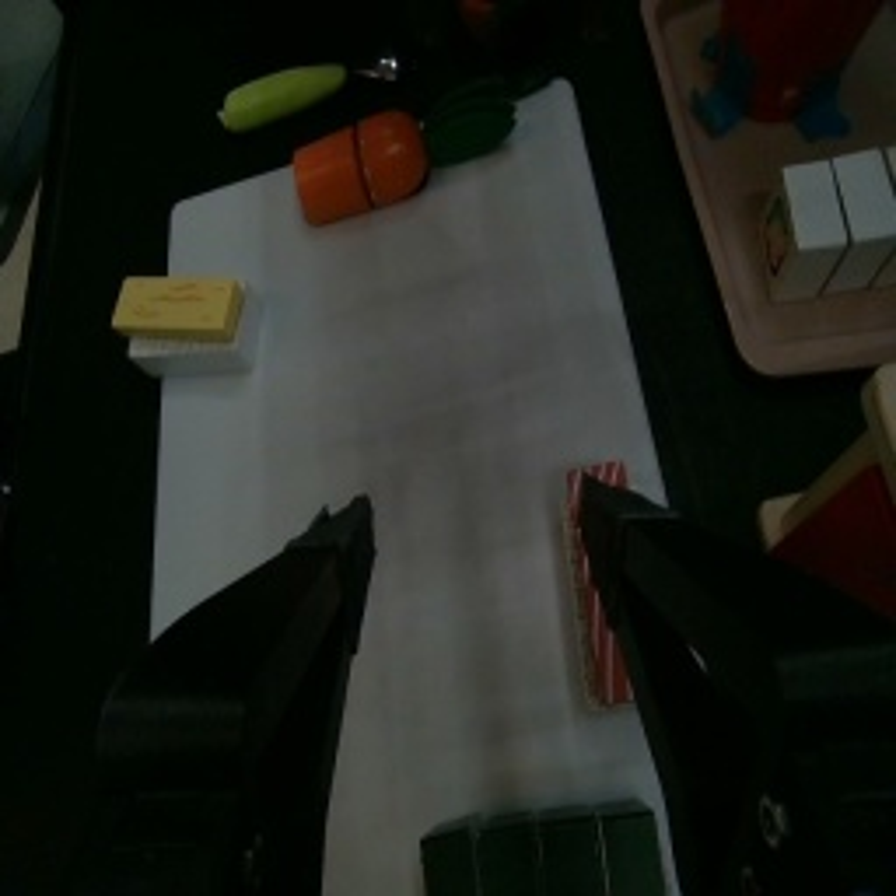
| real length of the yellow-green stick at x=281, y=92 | 9 cm |
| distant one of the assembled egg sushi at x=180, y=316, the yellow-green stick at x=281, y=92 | The yellow-green stick |
